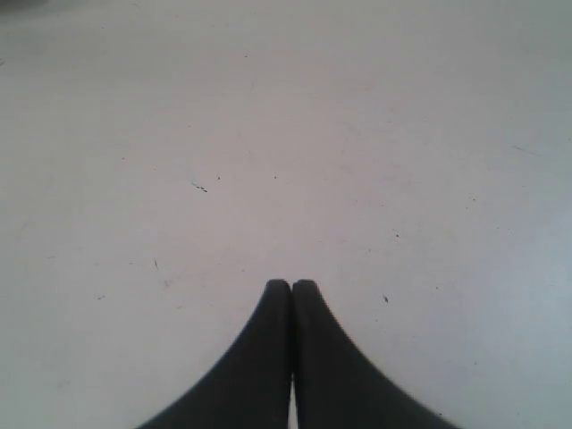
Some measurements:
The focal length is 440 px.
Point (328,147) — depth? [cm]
35.7 cm
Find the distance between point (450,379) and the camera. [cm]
22.6 cm
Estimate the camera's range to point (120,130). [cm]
35.5 cm
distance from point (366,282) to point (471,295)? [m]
0.062 m
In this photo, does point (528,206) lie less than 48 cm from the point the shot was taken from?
Yes
